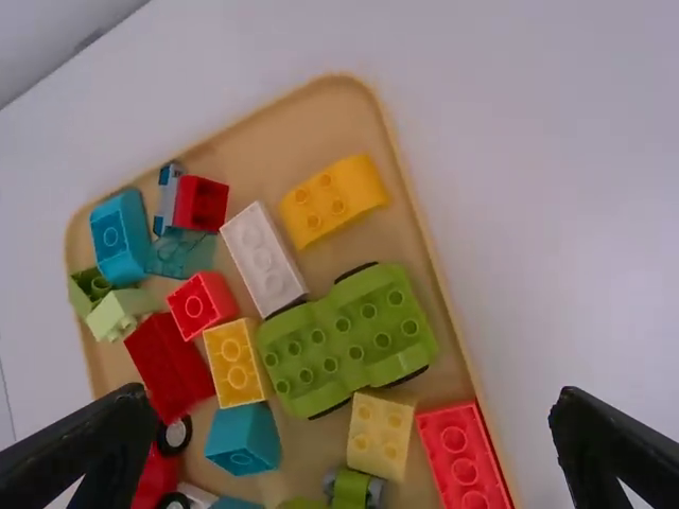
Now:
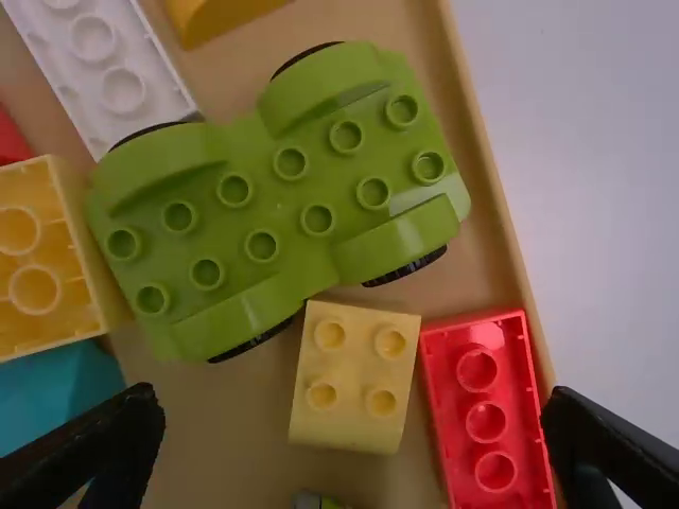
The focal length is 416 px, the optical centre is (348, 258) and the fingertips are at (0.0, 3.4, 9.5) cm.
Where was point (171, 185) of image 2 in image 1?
[291, 334]
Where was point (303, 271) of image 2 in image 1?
[350, 378]
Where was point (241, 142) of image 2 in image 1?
[320, 314]
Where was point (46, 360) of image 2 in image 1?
[240, 409]
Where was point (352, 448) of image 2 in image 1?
[376, 474]
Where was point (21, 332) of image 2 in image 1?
[232, 395]
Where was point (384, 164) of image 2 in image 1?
[387, 325]
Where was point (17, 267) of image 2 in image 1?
[231, 367]
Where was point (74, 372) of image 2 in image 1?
[251, 417]
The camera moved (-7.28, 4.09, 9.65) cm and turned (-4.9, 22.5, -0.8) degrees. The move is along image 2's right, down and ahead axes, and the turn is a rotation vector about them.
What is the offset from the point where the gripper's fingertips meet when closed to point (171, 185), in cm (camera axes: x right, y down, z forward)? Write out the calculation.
Match in image 1: (291, 334)
Lens distortion: small
With the camera's turn undone = (291, 334) rotated by (4.9, -22.5, 0.8) degrees = (106, 303)
Disparity in y = 303 - 185 = 118 px
Pixels from centre = 303 - 258 = 45 px
Depth = (focal length * move down - pixels from centre * move ahead) / disparity = (416 * 4.09 - 45 * 9.65) / 118 = (1701.44 - 434.25) / 118 = 1267.19 / 118 = 10.7 cm
Right of the camera = (x - centre x) * depth / focal length = (171 - 348) * 10.7 / 416 = -4.6 cm
Down from the camera = (y - centre y) * depth / focal length = (185 - 258) * 10.7 / 416 = -1.9 cm
From the fingertips = (right, down, depth) - fingertips = (-4.6, -1.9, 10.7) - (0.0, 3.4, 9.5) = (-4.6, -5.3, 1.2) cm
If I closed now, would that point be between the fingertips? no
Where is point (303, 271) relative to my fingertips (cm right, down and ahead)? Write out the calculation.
Match in image 1: (350, 378)
Lens distortion: small
With the camera's turn undone = (350, 378) rotated by (4.9, -22.5, 0.8) degrees = (178, 347)
Disparity in x = 178 - 303 = -125 px
Pixels from centre = 178 - 348 = -170 px
Depth = (focal length * move right - pixels from centre * move ahead) / disparity = (416 * (-7.28) - (-170) * 9.65) / (-125) = (-3028.48 - (-1640.5)) / (-125) = -1387.98 / (-125) = 11.1 cm
Right of the camera = (x - centre x) * depth / focal length = (303 - 348) * 11.1 / 416 = -1.2 cm
Down from the camera = (y - centre y) * depth / focal length = (271 - 258) * 11.1 / 416 = 0.3 cm
From the fingertips = (right, down, depth) - fingertips = (-1.2, 0.3, 11.1) - (0.0, 3.4, 9.5) = (-1.2, -3.1, 1.6) cm
If I closed now, would that point be between the fingertips? no
